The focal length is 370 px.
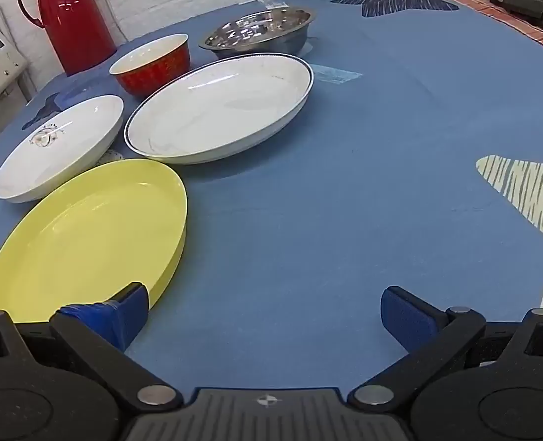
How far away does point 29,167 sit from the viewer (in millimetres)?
374

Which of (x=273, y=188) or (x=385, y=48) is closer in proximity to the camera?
(x=273, y=188)

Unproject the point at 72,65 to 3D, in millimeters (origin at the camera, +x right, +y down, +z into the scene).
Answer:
(-453, -345, 699)

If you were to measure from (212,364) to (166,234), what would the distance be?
0.330 ft

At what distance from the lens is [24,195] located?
0.957 ft

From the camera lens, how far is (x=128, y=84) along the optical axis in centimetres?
39.4

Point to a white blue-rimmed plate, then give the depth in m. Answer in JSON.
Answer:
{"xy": [219, 107], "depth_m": 0.349}

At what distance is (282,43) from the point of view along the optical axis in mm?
368

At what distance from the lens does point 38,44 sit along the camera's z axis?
74.4cm

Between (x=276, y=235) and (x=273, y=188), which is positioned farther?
(x=273, y=188)

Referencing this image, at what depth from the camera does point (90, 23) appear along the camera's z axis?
2.188ft

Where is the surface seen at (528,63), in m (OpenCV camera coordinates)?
(0.266, -0.156, 0.289)

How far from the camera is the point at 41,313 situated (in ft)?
0.71

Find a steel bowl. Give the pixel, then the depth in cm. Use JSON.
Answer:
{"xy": [259, 30], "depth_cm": 43.1}

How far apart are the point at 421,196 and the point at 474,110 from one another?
0.370ft

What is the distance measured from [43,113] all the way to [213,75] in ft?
1.29

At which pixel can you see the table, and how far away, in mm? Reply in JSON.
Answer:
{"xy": [368, 181], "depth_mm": 233}

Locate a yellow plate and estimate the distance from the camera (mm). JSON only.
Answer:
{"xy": [90, 236], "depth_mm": 263}

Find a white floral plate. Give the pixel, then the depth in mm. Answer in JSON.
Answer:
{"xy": [60, 146], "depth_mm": 398}

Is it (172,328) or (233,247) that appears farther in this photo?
(233,247)

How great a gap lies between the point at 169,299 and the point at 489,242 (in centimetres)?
18.3

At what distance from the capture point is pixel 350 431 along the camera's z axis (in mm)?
49

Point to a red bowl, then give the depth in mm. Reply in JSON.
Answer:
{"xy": [151, 64], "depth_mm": 374}
